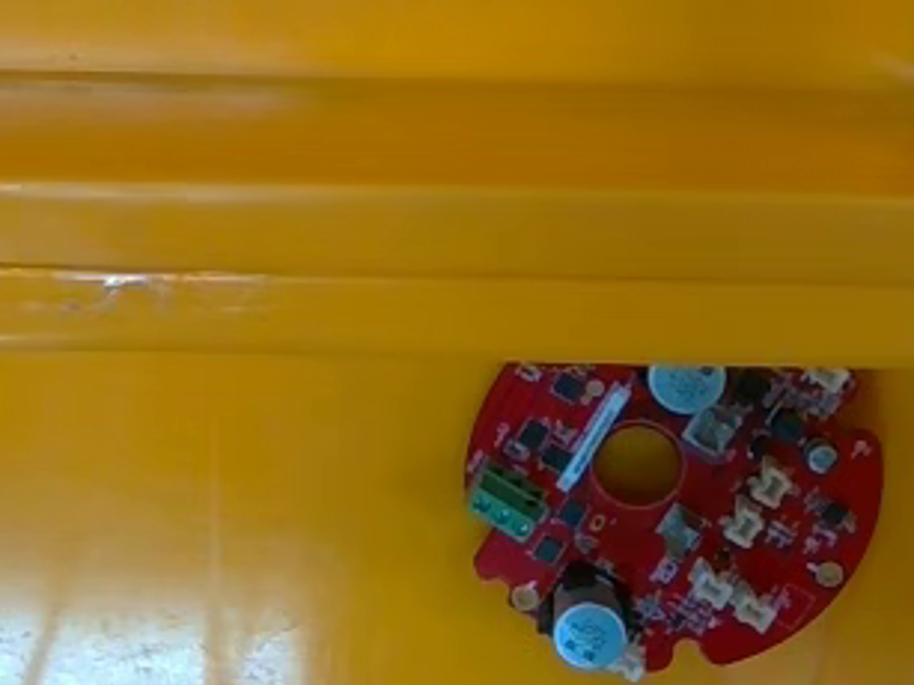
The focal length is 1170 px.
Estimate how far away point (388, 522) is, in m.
0.275
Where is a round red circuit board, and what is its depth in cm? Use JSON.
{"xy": [766, 507], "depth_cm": 25.9}
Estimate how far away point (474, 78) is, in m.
0.246
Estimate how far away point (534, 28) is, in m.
0.243
